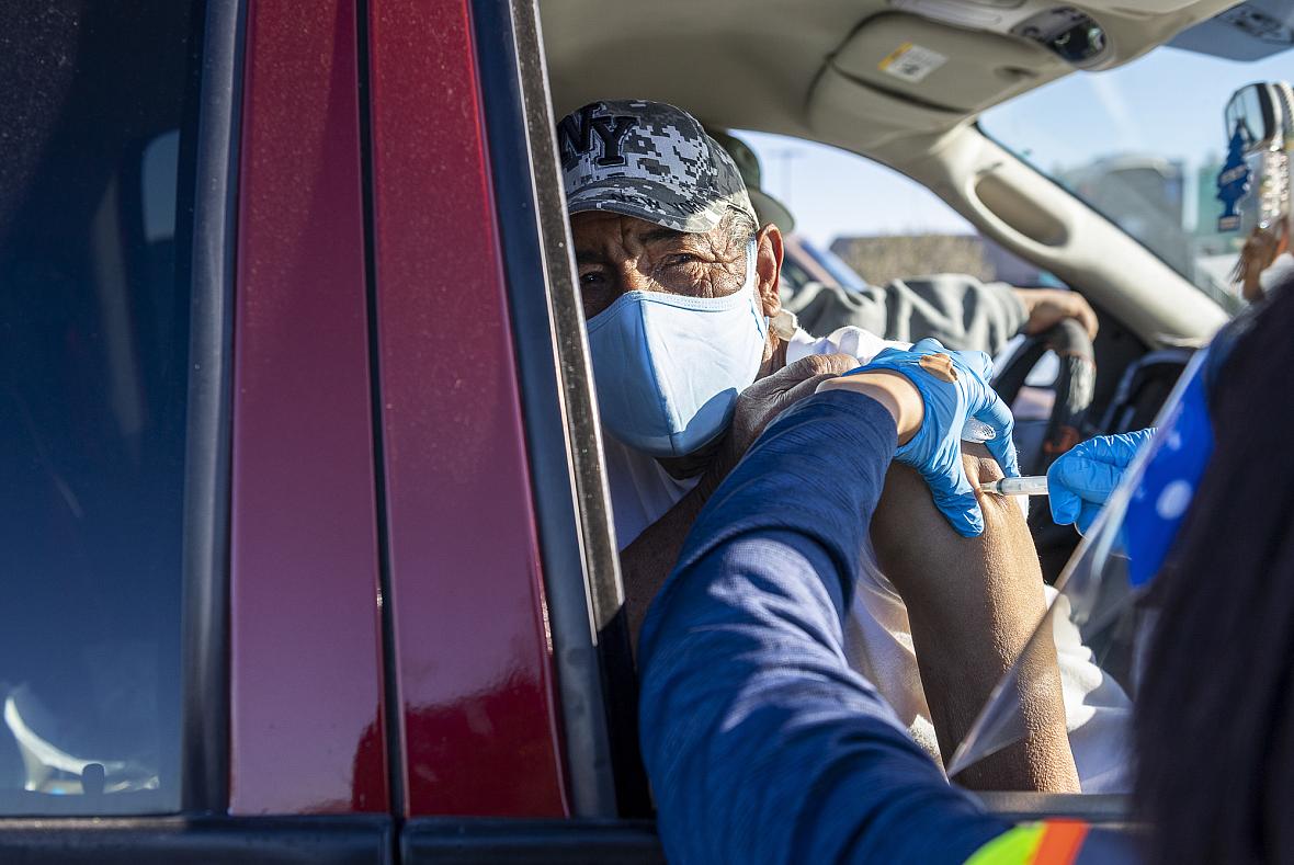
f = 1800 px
<question>0.07 m wide hole, the blue surgical mask pass or not
Reply YES or NO.</question>
<answer>NO</answer>
<question>From where this photo was taken, how far away is the white t-shirt (meters)?</question>
<answer>1.26 m</answer>
<question>Find the real distance, not the image one, between the elderly man at (749, 370) and the blue surgical mask at (677, 363). [meters]</question>
<answer>0.07 m</answer>
